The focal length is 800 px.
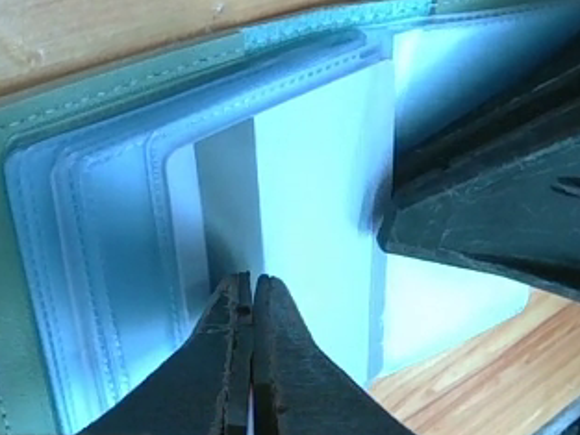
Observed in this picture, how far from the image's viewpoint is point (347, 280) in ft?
0.582

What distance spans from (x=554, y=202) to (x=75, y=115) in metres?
0.099

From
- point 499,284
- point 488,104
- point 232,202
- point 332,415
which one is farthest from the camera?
point 499,284

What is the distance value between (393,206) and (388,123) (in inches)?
0.68

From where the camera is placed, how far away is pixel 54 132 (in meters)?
0.121

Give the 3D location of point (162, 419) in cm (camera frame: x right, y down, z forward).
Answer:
(-1.3, 2.1, 8.2)

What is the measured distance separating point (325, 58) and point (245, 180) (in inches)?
1.05

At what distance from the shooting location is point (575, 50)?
0.172 metres

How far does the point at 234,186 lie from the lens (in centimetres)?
14.3

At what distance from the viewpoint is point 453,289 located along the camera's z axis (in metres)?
0.214

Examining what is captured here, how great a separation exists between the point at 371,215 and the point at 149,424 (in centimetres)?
9.9

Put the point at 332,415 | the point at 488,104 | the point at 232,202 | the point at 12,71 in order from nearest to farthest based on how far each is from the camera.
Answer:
the point at 332,415 → the point at 12,71 → the point at 232,202 → the point at 488,104

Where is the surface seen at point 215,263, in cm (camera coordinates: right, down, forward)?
(-1.4, 0.8, 14.8)

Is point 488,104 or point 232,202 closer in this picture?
point 232,202

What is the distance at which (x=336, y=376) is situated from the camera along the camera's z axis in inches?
3.84

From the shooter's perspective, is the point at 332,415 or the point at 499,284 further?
the point at 499,284

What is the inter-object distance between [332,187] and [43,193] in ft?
0.199

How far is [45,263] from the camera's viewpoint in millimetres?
127

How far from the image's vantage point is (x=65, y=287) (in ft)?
0.429

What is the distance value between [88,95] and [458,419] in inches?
7.83

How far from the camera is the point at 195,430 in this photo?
0.080 meters

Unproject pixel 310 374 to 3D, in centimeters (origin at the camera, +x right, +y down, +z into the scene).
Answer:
(0.2, 1.9, 9.8)
